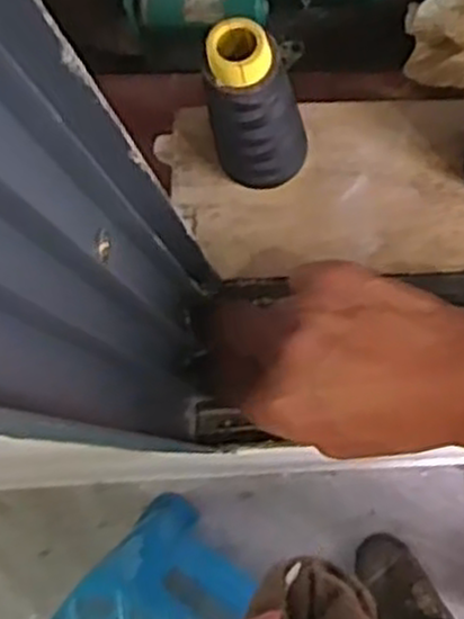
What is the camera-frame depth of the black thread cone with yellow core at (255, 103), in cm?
41.5
